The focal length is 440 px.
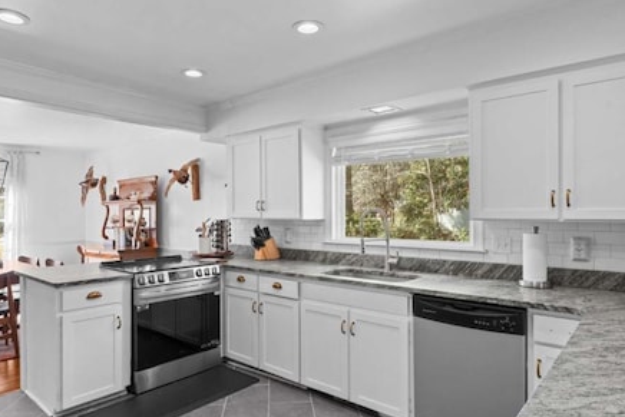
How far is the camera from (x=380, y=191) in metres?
3.72

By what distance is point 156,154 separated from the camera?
19.1 feet

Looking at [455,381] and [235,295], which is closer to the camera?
[455,381]

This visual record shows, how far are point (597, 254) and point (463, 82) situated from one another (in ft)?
4.12

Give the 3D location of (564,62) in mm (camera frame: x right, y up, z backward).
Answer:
(1316, 763, -2379)

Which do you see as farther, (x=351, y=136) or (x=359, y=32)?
(x=351, y=136)

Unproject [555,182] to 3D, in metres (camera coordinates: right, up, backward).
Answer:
(1.30, 0.14, -2.41)

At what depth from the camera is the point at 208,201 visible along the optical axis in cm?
502

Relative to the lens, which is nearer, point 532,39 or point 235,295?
point 532,39

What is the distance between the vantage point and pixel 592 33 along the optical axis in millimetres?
2307

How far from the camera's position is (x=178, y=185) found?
17.9ft

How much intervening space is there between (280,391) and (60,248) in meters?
5.51

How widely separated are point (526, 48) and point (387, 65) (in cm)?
88

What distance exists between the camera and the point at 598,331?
1634 mm

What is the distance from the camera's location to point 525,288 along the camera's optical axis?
8.31ft

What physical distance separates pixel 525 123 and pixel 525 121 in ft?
0.05

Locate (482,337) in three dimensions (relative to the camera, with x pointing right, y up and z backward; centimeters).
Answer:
(89, -68, -232)

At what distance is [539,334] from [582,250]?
72cm

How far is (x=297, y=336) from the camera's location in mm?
3256

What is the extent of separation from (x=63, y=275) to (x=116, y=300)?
40 cm

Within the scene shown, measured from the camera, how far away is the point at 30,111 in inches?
177

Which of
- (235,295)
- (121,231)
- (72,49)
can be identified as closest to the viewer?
(72,49)

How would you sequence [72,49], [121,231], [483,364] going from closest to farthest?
[483,364] < [72,49] < [121,231]
